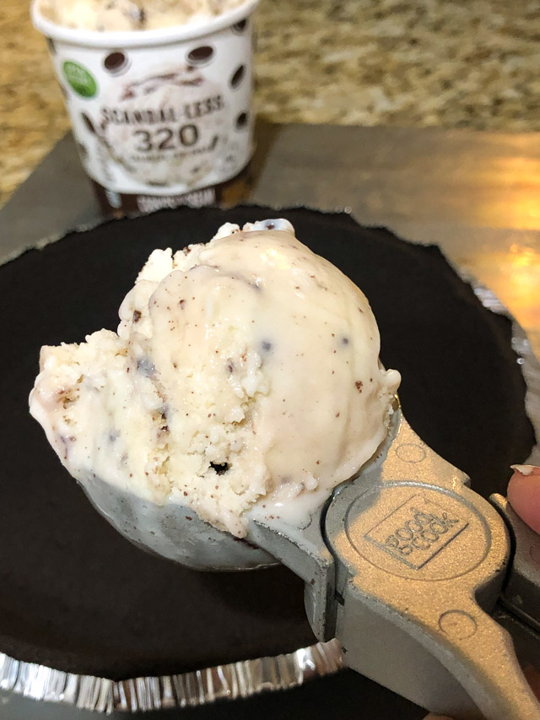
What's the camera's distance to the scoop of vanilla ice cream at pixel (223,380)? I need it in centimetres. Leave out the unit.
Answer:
16.3
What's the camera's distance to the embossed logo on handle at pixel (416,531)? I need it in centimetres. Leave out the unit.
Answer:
15.4
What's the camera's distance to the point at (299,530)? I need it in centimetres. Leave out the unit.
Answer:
15.9
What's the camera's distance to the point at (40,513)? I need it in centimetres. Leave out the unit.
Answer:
20.5
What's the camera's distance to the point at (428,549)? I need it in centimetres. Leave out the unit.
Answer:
15.1
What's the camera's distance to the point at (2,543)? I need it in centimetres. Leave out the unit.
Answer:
19.8
